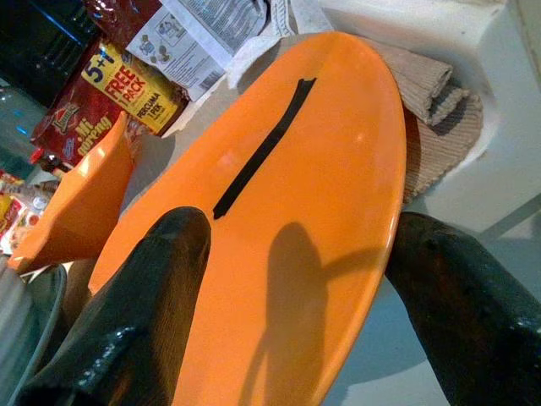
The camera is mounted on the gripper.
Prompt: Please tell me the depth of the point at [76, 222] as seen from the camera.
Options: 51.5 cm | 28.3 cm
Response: 28.3 cm

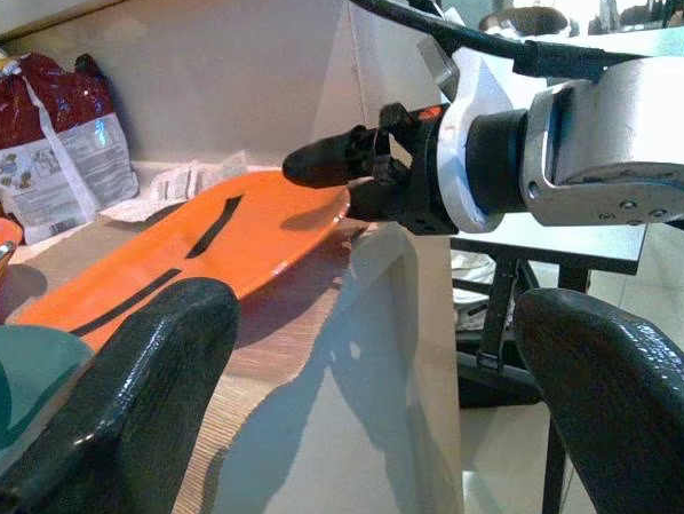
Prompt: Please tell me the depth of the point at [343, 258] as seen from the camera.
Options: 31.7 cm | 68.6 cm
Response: 31.7 cm

